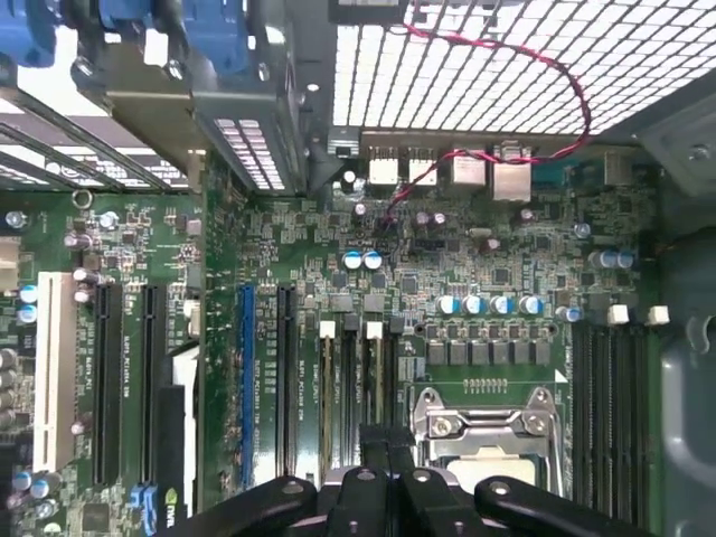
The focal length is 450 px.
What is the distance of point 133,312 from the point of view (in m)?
0.206

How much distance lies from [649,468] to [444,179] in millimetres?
176

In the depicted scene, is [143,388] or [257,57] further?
[143,388]

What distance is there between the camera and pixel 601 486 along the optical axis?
0.215 meters

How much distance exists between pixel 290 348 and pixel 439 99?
0.125 metres

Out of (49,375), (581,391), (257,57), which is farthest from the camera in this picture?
(581,391)

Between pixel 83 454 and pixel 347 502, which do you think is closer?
pixel 347 502

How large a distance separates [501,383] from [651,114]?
13.0 cm

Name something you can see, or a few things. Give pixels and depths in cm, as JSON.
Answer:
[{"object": "processor socket", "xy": [487, 442], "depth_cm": 20.8}]

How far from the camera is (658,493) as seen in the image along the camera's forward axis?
0.217 m

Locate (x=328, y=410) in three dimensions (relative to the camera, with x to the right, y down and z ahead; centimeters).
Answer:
(-1.3, 6.4, 20.9)

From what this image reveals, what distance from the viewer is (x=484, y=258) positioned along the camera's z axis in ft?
0.715

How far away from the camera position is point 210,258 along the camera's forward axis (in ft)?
0.475

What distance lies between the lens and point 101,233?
0.206 m

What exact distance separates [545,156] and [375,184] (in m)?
0.079

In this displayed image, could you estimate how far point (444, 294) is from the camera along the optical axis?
0.708 ft

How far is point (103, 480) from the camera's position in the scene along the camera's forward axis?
193 millimetres

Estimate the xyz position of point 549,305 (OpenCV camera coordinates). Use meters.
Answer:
(0.096, 0.015, 0.219)
